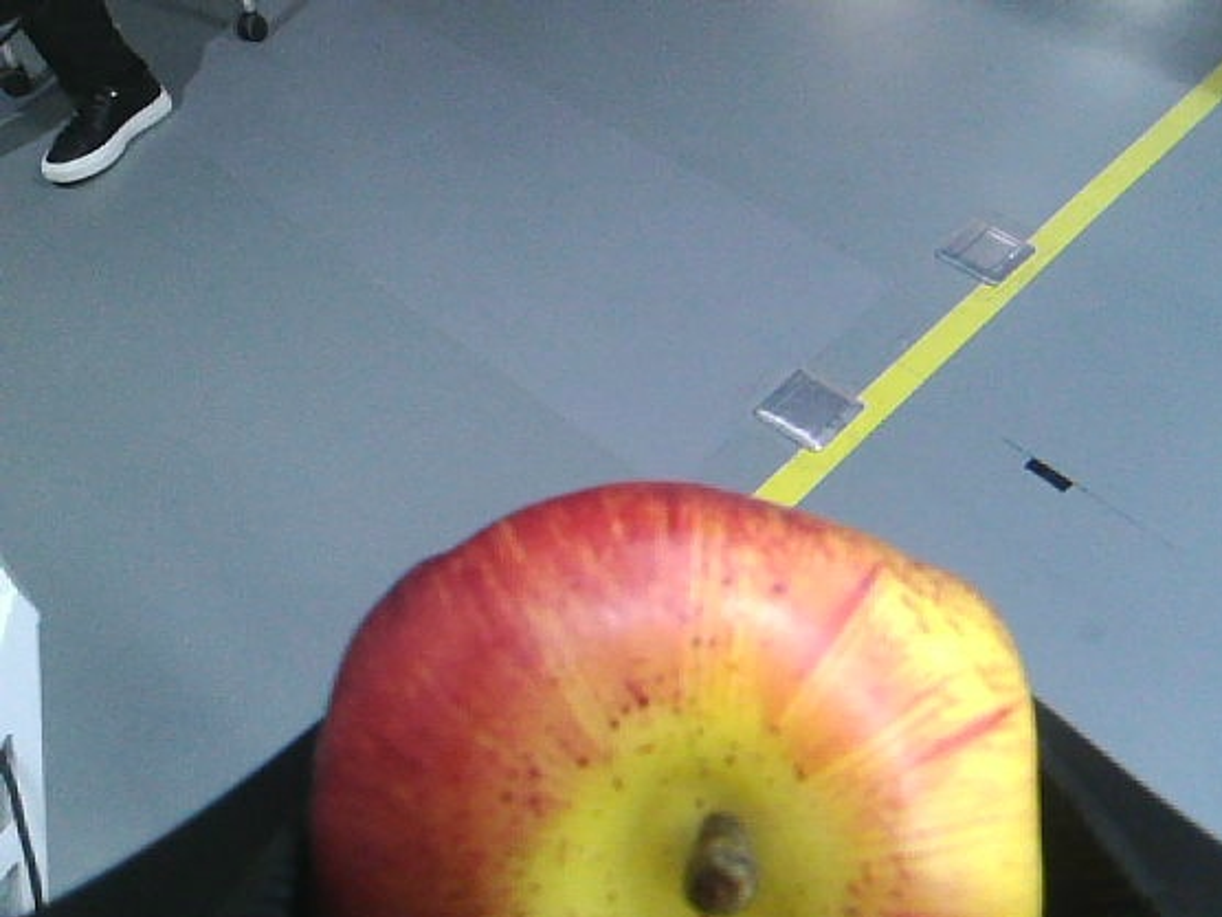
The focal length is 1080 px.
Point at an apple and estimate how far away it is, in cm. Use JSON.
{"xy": [675, 768], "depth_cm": 9.3}
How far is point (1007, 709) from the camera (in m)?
0.100
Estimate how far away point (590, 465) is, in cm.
153.1
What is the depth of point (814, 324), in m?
1.686
